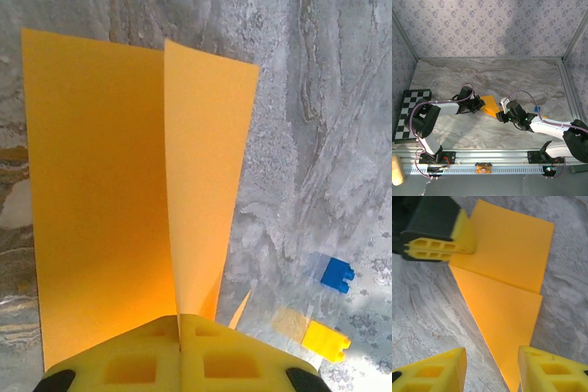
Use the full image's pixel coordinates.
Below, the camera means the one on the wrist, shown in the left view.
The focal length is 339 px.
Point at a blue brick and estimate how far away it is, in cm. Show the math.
Pixel: (335, 274)
Endpoints: (332, 288), (345, 261)
Apparent size = sqrt((345 - 332)**2 + (288 - 261)**2) = 30 px
Actual size ~ 3.2 cm
Distance from the camera = focal length * actual size / apparent size = 339 * 3.2 / 30 = 36.2 cm
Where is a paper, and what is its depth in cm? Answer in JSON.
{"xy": [100, 190], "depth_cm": 9.5}
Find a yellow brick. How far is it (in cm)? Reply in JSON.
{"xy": [325, 338], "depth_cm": 38.2}
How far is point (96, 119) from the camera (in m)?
0.087
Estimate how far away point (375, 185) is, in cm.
44.0
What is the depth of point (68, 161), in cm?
8.6
